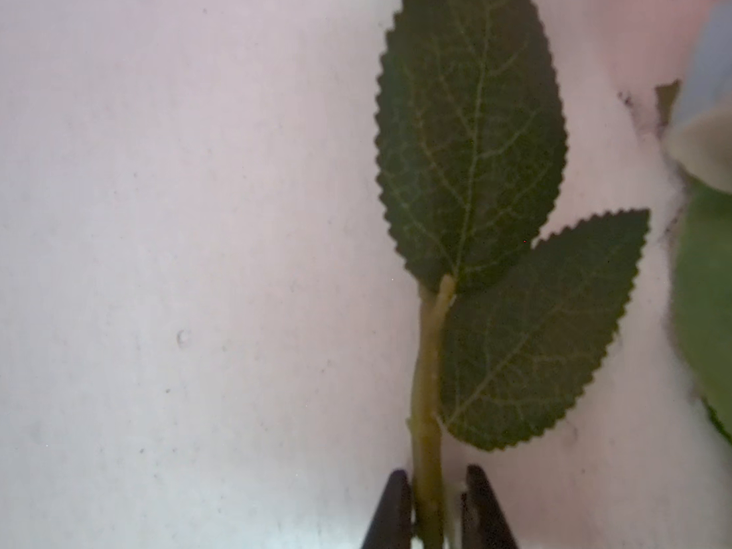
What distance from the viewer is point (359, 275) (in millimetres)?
104

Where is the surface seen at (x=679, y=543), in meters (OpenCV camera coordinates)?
(0.065, 0.052, 0.087)

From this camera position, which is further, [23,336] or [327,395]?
[23,336]

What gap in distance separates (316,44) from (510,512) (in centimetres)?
10.8

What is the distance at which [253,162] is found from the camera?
0.11 meters

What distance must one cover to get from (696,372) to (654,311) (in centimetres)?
1.3

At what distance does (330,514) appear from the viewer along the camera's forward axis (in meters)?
0.11

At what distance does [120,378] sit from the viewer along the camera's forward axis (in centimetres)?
12.4

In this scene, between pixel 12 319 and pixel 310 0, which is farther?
pixel 12 319

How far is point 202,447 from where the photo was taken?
0.12 meters

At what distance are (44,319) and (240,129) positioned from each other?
0.07 meters

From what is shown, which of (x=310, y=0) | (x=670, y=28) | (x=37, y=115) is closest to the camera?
(x=670, y=28)

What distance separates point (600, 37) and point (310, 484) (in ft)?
0.37

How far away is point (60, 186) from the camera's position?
12.6 cm

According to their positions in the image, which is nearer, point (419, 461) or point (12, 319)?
point (419, 461)

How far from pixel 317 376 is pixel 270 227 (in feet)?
0.11

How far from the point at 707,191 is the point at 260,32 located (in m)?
0.10

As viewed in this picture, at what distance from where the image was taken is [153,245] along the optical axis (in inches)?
4.69

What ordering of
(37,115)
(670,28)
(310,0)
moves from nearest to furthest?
1. (670,28)
2. (310,0)
3. (37,115)

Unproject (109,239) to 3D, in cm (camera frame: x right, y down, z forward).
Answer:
(-6.3, -0.9, 12.3)

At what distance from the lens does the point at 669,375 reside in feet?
0.28

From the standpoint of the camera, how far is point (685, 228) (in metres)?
0.08

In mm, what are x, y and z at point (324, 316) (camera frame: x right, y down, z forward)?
(-9, 9, 107)
